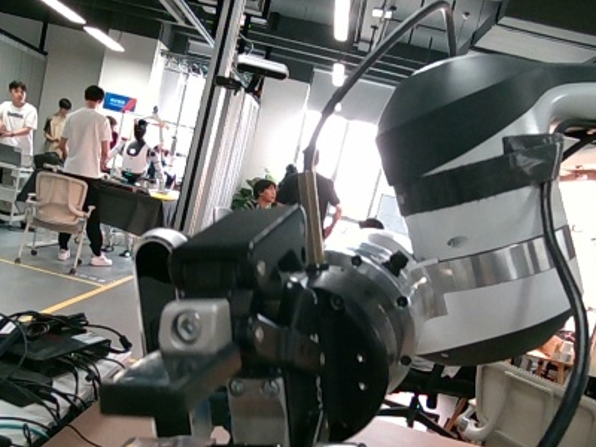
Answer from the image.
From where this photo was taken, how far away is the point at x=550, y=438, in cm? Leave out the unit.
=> 30.6
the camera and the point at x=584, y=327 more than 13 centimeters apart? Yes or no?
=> Yes.
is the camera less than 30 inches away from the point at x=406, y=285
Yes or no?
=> Yes.
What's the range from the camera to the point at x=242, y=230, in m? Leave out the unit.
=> 0.202
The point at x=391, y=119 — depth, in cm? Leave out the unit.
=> 35.7
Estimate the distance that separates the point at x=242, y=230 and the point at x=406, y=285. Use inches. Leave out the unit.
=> 5.8
